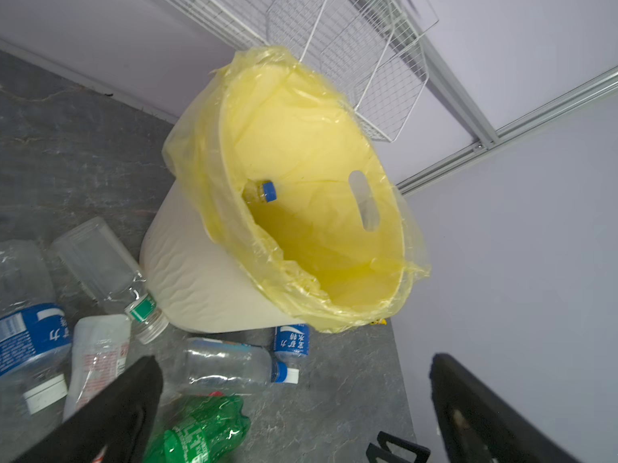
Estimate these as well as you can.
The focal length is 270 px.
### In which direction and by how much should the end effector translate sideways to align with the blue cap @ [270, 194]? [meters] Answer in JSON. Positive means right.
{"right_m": -0.03}

